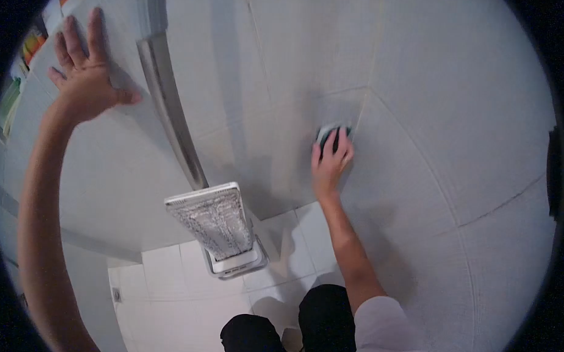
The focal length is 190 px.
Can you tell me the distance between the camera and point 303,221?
2.577 ft

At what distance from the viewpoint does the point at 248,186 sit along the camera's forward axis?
0.482 m

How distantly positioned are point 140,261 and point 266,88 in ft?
3.644

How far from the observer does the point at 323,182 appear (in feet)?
1.313

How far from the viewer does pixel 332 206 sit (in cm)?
40.3

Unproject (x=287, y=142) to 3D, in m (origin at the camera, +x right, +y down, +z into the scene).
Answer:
(0.012, -0.070, 0.383)

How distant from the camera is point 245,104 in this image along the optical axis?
0.261 m

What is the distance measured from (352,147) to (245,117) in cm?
24.2

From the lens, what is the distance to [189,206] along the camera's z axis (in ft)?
0.659

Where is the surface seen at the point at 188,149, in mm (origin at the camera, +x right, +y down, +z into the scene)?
(-91, -26, 166)

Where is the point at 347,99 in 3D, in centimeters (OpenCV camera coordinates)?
(12.4, -14.5, 31.7)

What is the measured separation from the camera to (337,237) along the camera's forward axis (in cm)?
38.3

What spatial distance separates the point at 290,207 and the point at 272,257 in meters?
0.226

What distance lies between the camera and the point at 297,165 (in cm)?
49.7

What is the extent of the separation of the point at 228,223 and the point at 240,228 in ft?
0.115

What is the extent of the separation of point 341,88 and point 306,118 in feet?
0.285

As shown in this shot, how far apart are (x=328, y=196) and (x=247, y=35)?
0.345 m

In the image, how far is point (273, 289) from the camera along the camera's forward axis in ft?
2.177
